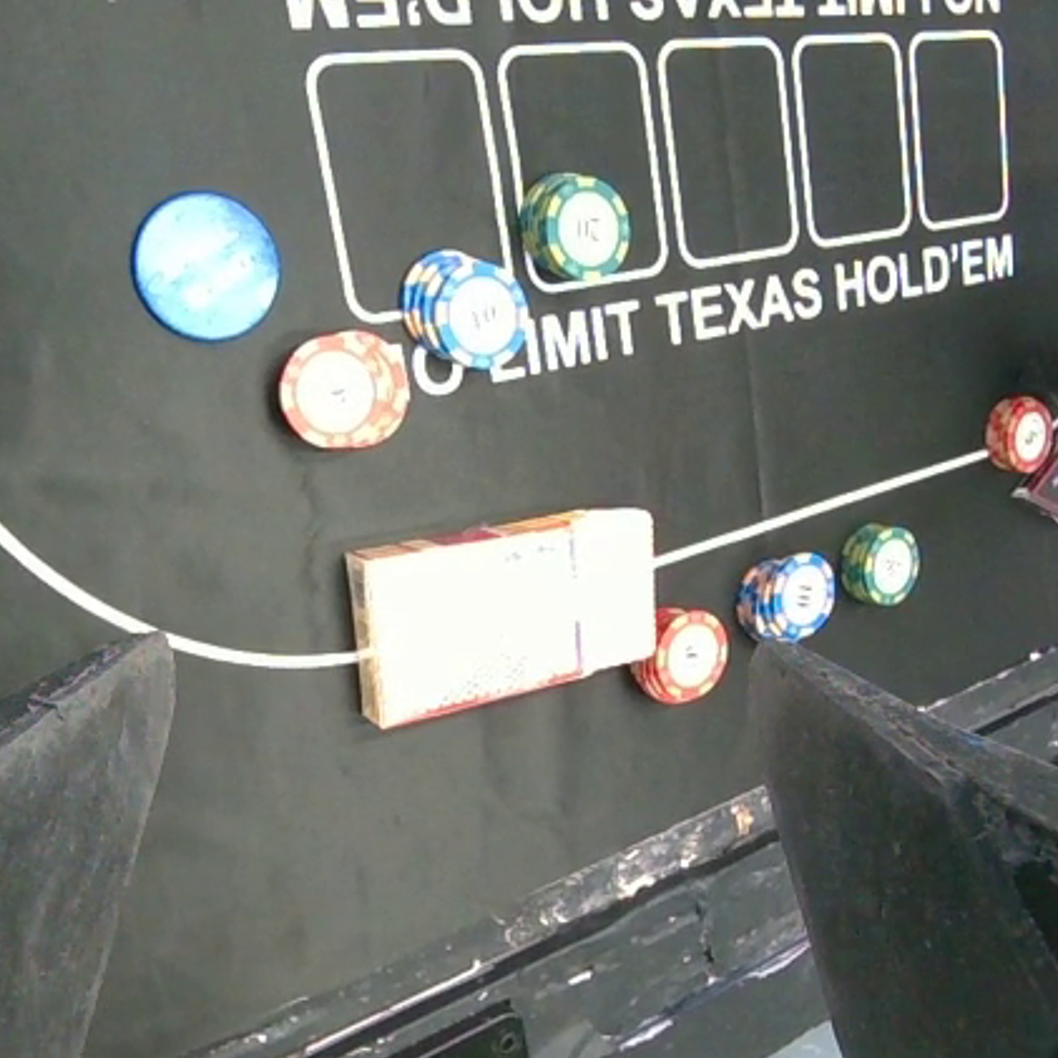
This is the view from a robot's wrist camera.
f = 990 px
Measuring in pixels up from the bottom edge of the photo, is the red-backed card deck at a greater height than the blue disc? no
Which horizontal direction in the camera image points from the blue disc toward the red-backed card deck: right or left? right
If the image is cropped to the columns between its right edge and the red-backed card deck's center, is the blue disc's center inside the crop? no
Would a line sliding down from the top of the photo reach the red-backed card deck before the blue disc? no
